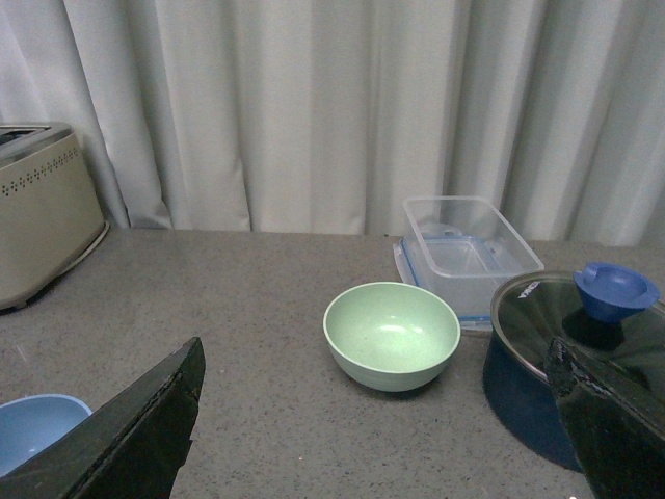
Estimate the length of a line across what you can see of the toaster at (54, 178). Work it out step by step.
Actual size ≈ 22.9 cm
Endpoints: (54, 123), (54, 279)
Size in the image = 279 - 123 = 156 px
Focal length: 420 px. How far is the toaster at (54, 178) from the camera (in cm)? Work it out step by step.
Distance = focal length · actual size / size in the image = 420 · 22.9 / 156 = 61.7 cm
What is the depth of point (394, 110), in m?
0.597
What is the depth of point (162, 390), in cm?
8.0
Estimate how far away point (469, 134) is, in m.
0.629
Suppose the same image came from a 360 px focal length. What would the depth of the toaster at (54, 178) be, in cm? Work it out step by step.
Distance = focal length · actual size / size in the image = 360 · 22.9 / 156 = 52.8 cm
